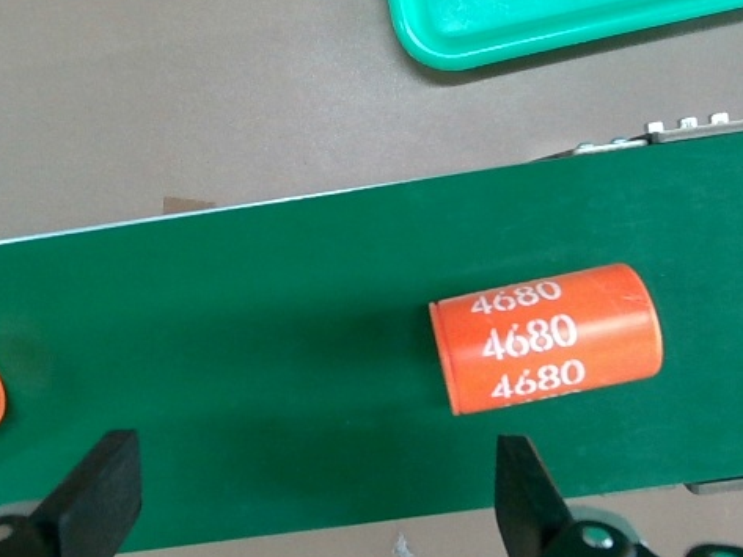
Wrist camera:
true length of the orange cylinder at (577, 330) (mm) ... 79
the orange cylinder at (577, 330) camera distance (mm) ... 215
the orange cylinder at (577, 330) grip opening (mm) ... 42
